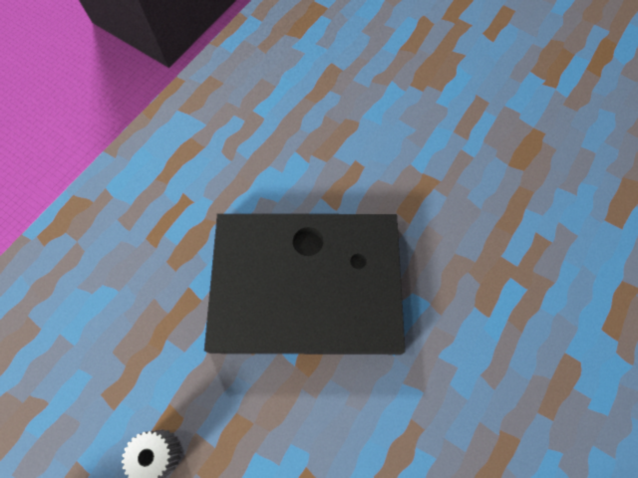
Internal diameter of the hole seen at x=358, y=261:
0.4 inches
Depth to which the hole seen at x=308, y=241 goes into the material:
0.4 inches
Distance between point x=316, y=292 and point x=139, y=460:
5.2 inches
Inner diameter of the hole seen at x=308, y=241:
0.8 inches
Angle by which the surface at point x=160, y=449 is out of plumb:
90°
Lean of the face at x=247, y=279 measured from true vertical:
90°
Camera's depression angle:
69°
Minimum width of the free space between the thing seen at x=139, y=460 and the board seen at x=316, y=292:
1.9 inches
